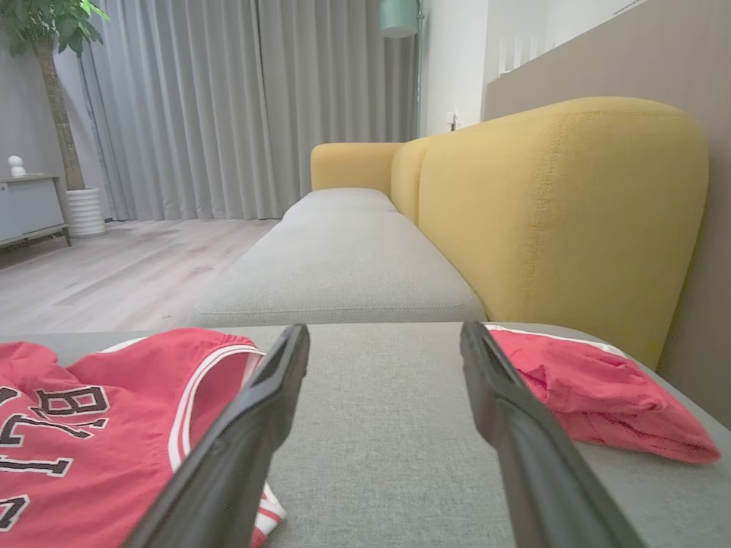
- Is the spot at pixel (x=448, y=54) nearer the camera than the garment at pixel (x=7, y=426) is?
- no
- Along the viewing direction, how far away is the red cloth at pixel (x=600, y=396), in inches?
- Around 10.1 in.
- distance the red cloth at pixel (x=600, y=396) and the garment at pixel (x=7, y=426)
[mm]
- They're about 422 mm apart.
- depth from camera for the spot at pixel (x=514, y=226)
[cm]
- Somewhere near 65.3 cm.
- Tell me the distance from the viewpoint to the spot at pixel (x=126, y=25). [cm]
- Approximately 337.7 cm.
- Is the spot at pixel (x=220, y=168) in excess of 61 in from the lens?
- yes
